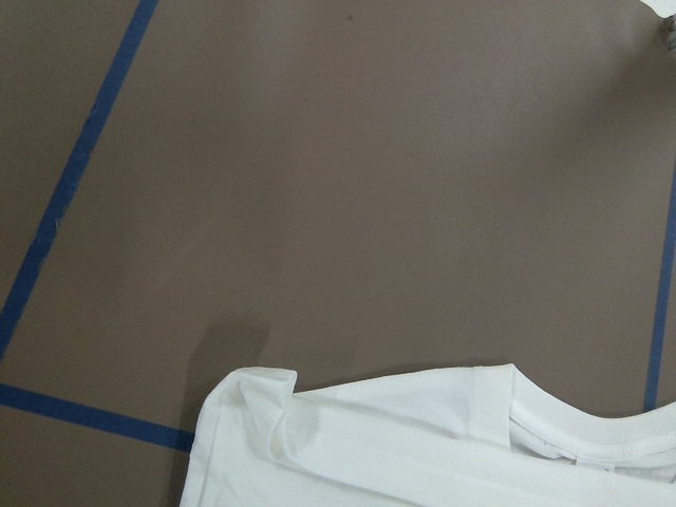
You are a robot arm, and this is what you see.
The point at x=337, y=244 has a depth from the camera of 12.0 in.
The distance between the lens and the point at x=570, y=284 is 13.4 in.
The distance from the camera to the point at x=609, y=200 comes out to 14.1 in.
